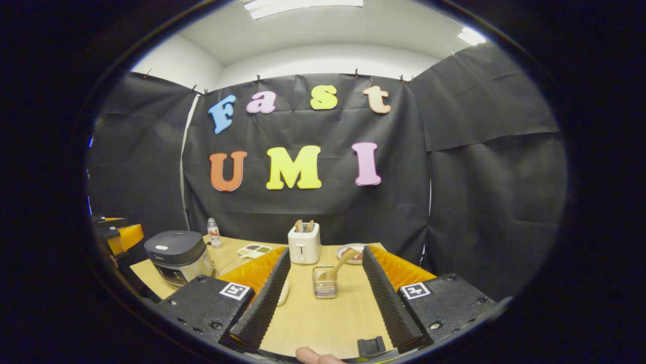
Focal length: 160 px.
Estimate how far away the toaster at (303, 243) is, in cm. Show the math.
Physical size ~ 13.7 cm
Opposite edges: (288, 245), (320, 242)
Size in pixels = sqrt((320 - 288)**2 + (245 - 242)**2) = 32 px
Depth = focal length * physical size / size in pixels = 160 * 13.7 / 32 = 68.5 cm
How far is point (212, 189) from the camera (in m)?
0.995
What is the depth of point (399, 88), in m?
1.043
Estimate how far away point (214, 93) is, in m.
1.028
